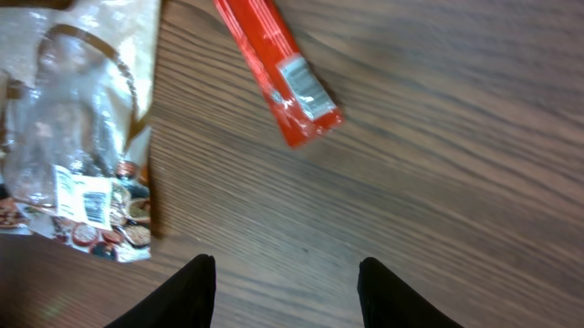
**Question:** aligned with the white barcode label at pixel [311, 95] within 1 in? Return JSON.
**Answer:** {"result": false}

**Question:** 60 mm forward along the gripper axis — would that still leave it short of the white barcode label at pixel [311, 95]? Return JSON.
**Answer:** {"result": true}

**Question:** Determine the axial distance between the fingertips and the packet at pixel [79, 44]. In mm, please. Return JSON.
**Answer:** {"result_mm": 119}

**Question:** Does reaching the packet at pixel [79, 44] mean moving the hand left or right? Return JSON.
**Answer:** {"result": "left"}

